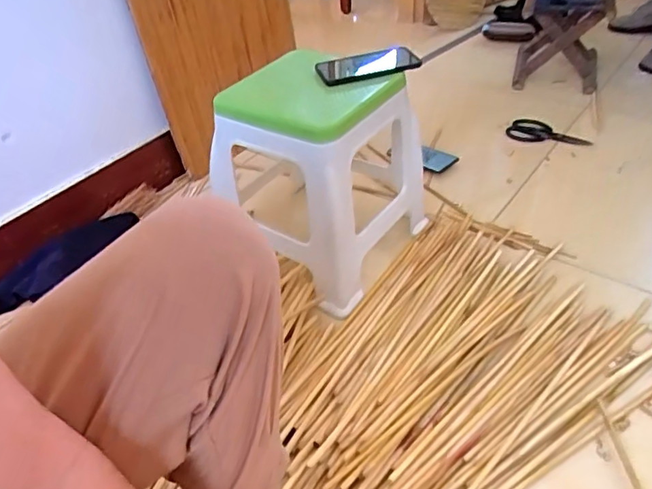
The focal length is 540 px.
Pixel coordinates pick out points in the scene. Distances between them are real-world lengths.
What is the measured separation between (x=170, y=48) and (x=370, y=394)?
87.4 centimetres

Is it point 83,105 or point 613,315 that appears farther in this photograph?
point 83,105

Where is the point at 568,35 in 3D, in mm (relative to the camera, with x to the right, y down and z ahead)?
(651, -564, 1498)

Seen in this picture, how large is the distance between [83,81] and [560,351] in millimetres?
1032

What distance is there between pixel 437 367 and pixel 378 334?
4.32 inches

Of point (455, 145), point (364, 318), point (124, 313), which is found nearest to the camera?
point (124, 313)

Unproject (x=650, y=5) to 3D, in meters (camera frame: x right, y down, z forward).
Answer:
(0.942, -0.696, 1.631)

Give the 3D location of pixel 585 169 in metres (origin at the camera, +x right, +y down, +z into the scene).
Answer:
(0.591, -0.173, 1.277)

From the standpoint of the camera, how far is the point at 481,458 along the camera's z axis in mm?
711

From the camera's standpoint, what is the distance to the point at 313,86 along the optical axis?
2.988ft

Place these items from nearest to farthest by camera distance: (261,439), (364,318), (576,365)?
(261,439) → (576,365) → (364,318)

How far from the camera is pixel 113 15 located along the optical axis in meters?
1.074

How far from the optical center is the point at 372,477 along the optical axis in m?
0.686

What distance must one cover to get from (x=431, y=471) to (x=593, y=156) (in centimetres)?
92.0

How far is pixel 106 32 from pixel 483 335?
931 mm

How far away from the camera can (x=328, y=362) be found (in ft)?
2.735

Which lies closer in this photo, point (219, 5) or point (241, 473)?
point (241, 473)

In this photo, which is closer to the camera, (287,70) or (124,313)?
(124,313)

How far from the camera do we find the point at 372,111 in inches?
33.26

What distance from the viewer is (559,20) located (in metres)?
1.516

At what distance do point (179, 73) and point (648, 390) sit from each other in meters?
1.074

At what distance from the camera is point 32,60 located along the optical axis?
1.135 m

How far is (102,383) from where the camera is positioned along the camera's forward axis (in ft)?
1.107
